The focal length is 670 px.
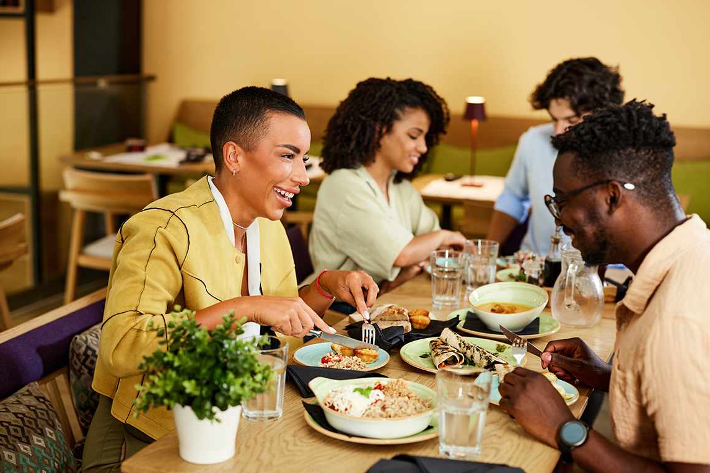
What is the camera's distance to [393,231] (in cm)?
247

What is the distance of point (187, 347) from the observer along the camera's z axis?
106 cm

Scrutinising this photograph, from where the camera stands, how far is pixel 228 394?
1.05 m

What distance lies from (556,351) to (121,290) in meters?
0.98

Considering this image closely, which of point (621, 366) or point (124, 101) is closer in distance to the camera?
point (621, 366)

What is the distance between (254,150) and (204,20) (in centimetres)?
495

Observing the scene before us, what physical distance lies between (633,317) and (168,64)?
583 cm

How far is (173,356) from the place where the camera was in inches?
41.4

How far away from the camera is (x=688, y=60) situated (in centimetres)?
501

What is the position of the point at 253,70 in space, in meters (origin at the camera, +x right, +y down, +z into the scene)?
(-0.93, -1.52, 6.14)

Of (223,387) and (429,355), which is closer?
(223,387)

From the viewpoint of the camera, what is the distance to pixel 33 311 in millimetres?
4413

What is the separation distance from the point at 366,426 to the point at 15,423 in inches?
33.4

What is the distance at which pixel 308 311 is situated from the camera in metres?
1.44

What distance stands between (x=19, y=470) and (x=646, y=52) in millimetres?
5052

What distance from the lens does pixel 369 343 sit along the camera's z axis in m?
1.58

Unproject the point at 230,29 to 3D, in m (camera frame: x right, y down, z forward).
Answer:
(-1.14, -1.89, 6.10)

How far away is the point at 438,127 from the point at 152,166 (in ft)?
8.09

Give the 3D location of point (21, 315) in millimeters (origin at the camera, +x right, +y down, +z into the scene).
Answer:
(-2150, 509, 4327)

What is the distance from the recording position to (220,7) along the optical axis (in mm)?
6068

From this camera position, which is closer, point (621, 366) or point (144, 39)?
point (621, 366)

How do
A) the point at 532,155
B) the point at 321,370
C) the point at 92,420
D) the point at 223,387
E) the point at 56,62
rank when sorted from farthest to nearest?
the point at 56,62
the point at 532,155
the point at 92,420
the point at 321,370
the point at 223,387

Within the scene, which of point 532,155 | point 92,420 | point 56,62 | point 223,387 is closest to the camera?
point 223,387
